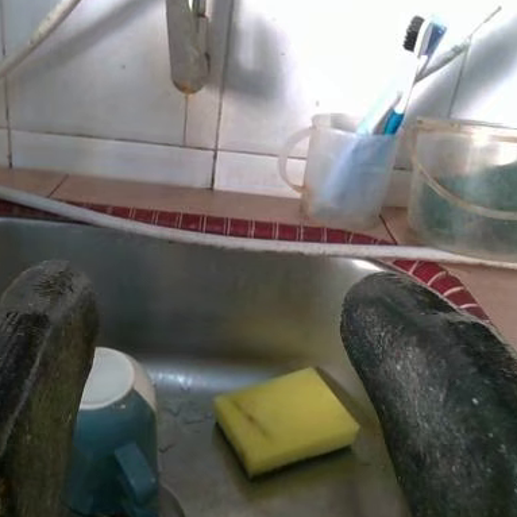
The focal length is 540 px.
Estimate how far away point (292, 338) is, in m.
0.457
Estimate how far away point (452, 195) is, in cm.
37.4
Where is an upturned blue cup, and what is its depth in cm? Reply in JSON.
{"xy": [115, 425], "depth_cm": 33.4}
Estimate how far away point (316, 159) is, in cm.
43.1
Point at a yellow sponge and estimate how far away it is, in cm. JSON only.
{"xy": [286, 420], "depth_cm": 42.5}
